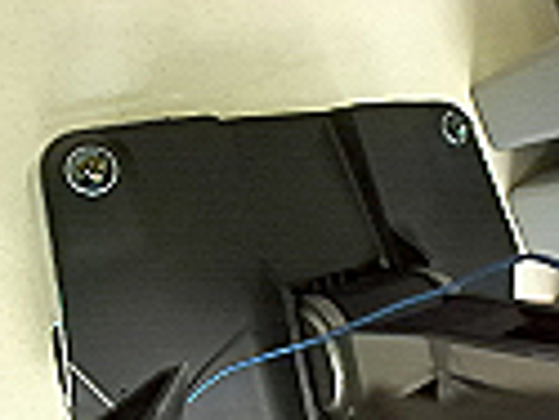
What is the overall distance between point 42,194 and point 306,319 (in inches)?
11.89

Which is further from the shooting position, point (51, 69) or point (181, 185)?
point (51, 69)

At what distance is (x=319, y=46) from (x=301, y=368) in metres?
0.75

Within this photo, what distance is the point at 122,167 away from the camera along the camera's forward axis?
0.44 m

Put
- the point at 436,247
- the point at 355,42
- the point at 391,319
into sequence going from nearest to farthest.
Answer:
1. the point at 391,319
2. the point at 436,247
3. the point at 355,42

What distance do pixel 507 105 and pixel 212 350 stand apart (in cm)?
93.6

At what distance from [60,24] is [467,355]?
79.8 centimetres

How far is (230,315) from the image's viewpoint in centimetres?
43.6

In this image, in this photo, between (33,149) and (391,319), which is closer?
(391,319)

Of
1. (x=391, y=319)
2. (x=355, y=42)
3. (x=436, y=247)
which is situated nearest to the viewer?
(x=391, y=319)

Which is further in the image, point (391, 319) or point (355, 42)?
point (355, 42)

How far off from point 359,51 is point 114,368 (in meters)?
0.88

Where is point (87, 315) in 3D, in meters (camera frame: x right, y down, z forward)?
(-0.195, 0.107, 0.396)

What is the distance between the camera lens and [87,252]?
40.7 cm

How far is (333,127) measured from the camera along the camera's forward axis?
2.020 feet

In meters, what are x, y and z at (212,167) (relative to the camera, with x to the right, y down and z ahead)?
(-0.080, -0.050, 0.476)

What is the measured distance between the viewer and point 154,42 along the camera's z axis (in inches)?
30.51

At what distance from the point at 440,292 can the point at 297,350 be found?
0.527 ft

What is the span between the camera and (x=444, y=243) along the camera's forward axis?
0.60 metres

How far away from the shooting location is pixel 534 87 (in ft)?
3.22

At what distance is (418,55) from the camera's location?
1067mm

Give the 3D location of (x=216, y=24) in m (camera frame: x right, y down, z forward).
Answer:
(-0.132, -0.389, 0.840)

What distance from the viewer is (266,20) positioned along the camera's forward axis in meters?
0.89
